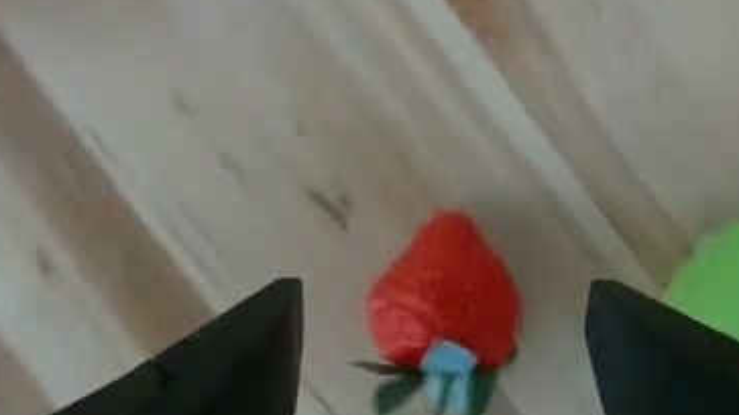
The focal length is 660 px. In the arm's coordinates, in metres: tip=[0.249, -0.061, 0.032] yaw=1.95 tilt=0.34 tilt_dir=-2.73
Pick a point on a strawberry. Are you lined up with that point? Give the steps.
Strawberry: at (440, 295)
Going straight down, the gripper lands at: (454, 299)
Offset right in the picture ≈ -0.003 m
Offset up in the picture ≈ 0.000 m
Picture right, in the arm's axes = (cos(yaw), sin(yaw)) = (cos(1.95), sin(1.95)) = (-0.370, 0.929)
Picture up, in the arm's axes = (-sin(yaw), cos(yaw)) = (-0.929, -0.370)
Move = offset right * picture right + offset up * picture up = -0.003 * (-0.370, 0.929) + 0.000 * (-0.929, -0.370) = (0.001, -0.003) m
Goal = tip + move = (0.249, -0.061) + (0.001, -0.003) = (0.250, -0.064) m
Length of the move = sqrt(0.001^2 + (-0.003)^2) = 0.003 m
Lined up (within 0.02 m)? 0.003 < 0.02, so yes
